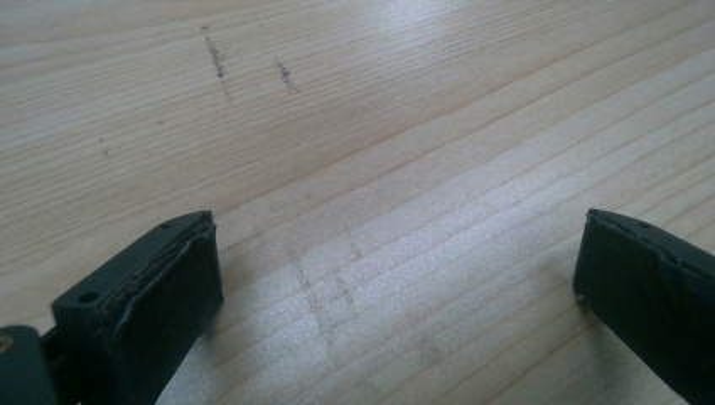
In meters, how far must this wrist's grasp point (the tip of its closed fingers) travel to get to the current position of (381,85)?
0.05

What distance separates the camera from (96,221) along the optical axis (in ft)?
0.35

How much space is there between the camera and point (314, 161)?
115 millimetres

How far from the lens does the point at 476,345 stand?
91 mm

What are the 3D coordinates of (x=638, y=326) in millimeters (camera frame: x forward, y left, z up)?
(70, -54, -24)

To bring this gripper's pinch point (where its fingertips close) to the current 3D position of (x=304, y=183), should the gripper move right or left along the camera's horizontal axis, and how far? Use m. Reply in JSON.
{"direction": "left", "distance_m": 0.026}

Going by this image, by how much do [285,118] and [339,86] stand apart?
0.89 inches

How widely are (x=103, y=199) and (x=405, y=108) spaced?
99 mm

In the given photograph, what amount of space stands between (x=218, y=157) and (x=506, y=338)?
9.8 cm

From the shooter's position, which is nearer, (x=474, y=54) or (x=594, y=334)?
(x=594, y=334)

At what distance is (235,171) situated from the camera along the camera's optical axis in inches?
4.46

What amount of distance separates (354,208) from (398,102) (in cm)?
4.3

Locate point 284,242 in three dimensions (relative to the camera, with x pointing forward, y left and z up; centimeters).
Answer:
(10.3, 2.1, -1.1)

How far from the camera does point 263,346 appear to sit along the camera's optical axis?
0.09m

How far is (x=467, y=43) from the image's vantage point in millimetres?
137

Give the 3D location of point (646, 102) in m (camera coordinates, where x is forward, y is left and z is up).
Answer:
(0.125, -0.099, 0.035)

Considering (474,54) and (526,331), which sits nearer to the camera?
(526,331)

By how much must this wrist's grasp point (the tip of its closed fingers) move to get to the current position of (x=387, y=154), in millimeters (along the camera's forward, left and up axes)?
(2, 0, 23)

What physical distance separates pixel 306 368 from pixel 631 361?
80mm

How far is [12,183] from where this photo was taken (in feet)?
0.37

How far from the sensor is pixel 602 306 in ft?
0.26

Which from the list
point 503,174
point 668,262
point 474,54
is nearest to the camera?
point 668,262

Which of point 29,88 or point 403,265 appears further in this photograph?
point 29,88

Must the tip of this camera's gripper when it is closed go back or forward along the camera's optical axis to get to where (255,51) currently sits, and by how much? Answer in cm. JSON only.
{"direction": "forward", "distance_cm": 2.3}

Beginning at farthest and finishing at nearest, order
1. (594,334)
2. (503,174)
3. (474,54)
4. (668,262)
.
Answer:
(474,54), (503,174), (594,334), (668,262)

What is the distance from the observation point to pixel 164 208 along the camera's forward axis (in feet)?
0.35

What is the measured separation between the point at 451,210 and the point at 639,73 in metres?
0.09
